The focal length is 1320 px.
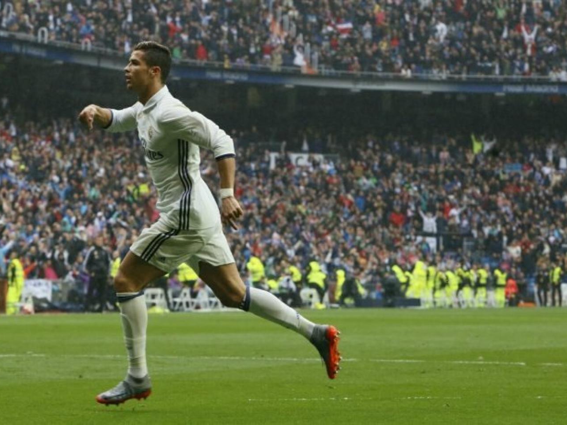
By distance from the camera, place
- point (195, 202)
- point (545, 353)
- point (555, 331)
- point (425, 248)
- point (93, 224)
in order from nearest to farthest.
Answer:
point (195, 202) < point (545, 353) < point (555, 331) < point (93, 224) < point (425, 248)

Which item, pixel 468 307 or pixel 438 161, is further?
pixel 438 161

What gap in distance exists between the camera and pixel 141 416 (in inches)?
318

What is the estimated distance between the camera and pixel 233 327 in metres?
22.7

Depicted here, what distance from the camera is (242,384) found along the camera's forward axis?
10.7 metres

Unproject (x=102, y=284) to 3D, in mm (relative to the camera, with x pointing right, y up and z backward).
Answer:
(-4677, -1856, -33859)

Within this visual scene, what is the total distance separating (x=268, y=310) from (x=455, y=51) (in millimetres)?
47386

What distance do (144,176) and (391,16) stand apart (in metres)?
15.1

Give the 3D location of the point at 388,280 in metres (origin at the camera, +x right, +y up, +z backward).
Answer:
(3.36, -2.17, -42.25)

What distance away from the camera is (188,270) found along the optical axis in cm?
3615

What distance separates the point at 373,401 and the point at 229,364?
4370mm

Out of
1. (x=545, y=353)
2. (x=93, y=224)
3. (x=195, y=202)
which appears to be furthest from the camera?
(x=93, y=224)

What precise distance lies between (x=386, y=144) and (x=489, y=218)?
5.87m

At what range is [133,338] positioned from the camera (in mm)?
8804

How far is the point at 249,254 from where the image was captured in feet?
136

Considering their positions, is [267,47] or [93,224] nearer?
[93,224]

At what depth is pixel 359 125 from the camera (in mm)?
55942

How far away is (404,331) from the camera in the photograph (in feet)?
70.2

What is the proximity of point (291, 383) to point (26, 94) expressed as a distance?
38.1 m

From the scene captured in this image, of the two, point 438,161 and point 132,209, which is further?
point 438,161

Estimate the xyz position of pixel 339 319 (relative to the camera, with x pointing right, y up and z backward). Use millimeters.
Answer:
(1154, -2231, -27353)

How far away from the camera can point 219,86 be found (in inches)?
2132

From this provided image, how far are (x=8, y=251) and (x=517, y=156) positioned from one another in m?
27.4
